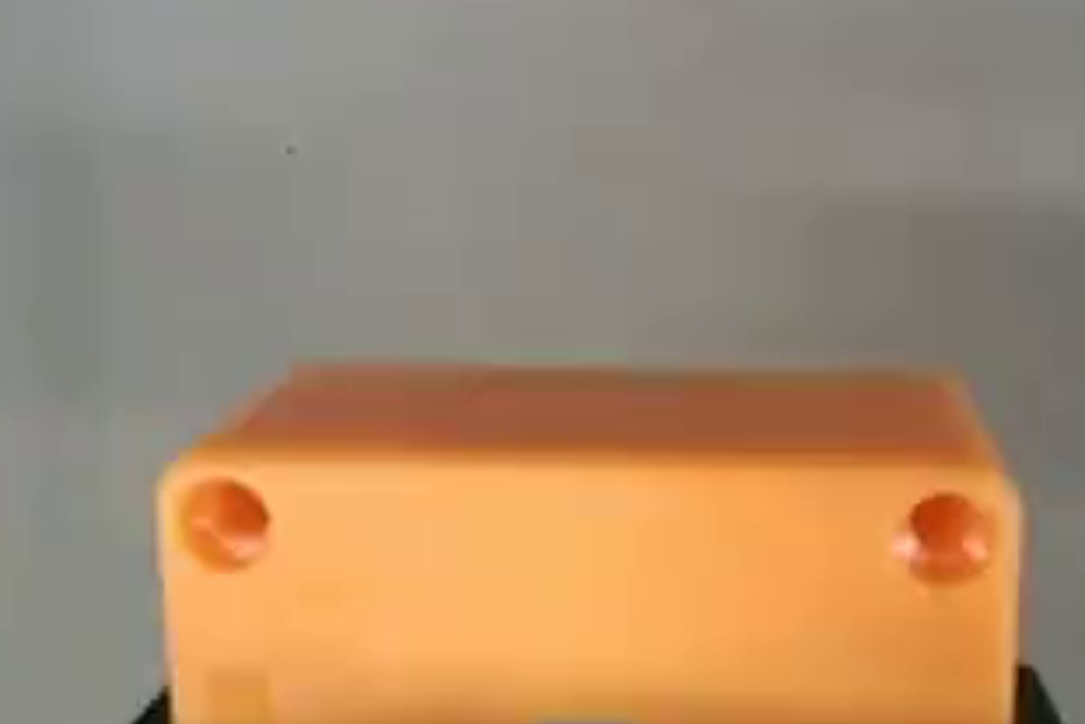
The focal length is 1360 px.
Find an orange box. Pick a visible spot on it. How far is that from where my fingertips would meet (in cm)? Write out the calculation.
Where the fingertips would meet: pixel (616, 697), depth: about 15.6 cm
Orange box: pixel (421, 561), depth: about 11.9 cm
Ahead = object depth - fingertip depth = 11.9 - 15.6 = -3.7 cm
Right of the fingertips: about -1.5 cm
Down from the fingertips: about -2.4 cm
Straight-line distance = sqrt(ahead^2 + right^2 + down^2) = sqrt((-3.7)^2 + (-1.5)^2 + (-2.4)^2) = 4.7 cm
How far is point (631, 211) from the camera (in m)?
0.378
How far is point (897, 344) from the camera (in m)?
0.385
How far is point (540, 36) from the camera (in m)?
0.367
